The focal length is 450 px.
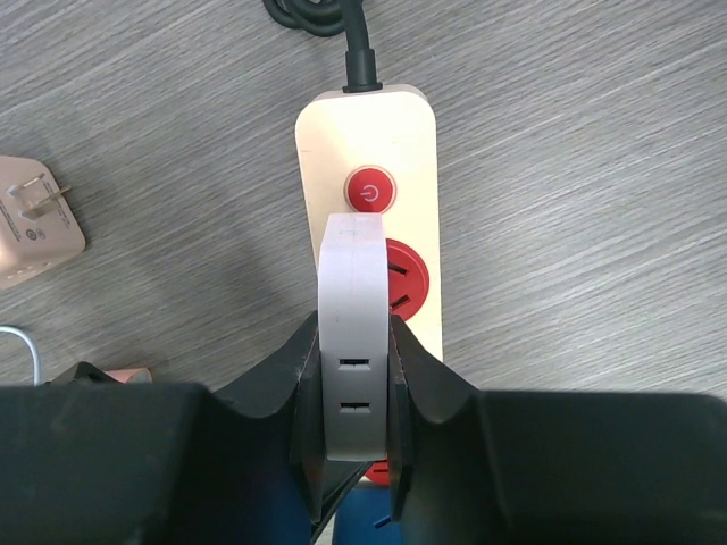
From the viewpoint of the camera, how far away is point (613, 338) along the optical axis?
24.1cm

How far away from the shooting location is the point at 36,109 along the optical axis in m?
0.245

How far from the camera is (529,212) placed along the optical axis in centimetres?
23.5

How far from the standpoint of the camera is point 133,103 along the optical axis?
0.241 meters

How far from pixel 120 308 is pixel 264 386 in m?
0.217

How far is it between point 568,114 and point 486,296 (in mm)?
103

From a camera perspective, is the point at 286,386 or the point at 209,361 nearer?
the point at 286,386

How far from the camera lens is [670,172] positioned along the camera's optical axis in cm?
22.6

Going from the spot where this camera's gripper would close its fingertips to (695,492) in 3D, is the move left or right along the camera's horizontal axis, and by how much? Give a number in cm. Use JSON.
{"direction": "right", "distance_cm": 2.5}

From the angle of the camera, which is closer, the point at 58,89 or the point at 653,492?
the point at 653,492

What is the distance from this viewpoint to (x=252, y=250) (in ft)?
0.816

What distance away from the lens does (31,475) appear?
3.0 centimetres

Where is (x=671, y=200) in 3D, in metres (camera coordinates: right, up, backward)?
(0.159, 0.037, -0.229)

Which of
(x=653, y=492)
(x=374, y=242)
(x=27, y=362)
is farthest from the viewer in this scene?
(x=27, y=362)

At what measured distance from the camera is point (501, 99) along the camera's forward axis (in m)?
0.227

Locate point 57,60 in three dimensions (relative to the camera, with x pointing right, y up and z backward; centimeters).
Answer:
(-16.8, 11.5, -24.0)

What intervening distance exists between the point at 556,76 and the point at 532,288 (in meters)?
0.110

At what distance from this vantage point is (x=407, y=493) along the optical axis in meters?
0.085

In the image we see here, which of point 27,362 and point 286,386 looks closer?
point 286,386

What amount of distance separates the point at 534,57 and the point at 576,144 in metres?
0.049

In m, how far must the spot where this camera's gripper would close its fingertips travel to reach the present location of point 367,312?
0.046

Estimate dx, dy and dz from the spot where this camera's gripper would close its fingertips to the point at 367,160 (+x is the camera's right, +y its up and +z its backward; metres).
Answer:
(0.004, 0.056, -0.001)

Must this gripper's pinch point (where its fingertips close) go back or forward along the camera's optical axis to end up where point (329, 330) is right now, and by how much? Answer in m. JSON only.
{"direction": "back", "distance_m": 0.044}

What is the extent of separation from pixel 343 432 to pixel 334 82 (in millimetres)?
184

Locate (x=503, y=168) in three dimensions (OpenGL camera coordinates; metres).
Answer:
(0.072, 0.054, -0.232)

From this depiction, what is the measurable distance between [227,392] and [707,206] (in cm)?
25.6

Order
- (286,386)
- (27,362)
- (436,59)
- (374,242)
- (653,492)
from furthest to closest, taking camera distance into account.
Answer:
1. (27,362)
2. (436,59)
3. (374,242)
4. (286,386)
5. (653,492)
